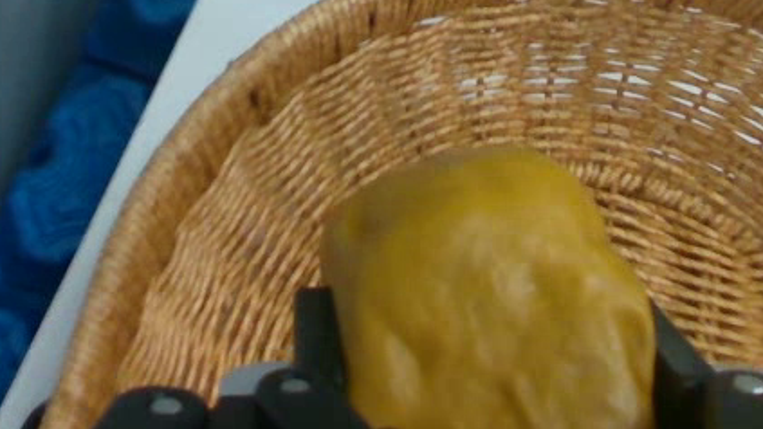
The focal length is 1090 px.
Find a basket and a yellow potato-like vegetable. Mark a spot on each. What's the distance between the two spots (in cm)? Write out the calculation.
Basket: pixel (689, 71), depth ~ 33.7 cm
Yellow potato-like vegetable: pixel (496, 327), depth ~ 15.3 cm
Gap in the image plane ~ 10.5 cm
Depth gap = 33.7 - 15.3 = 18.4 cm
Straight-line distance = sqrt(gap in the image plane**2 + depth gap**2) = sqrt(10.5**2 + 18.4**2) = 21.2 cm
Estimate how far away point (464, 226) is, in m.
0.16
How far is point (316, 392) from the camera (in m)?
0.14
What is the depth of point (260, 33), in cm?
40.6
